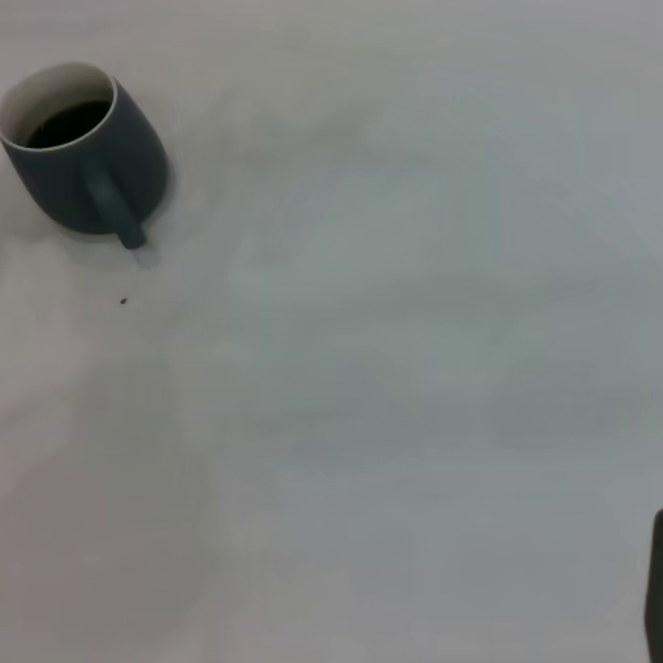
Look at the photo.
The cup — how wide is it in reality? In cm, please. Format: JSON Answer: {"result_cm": 8.9}
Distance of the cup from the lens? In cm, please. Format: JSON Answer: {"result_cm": 52.2}
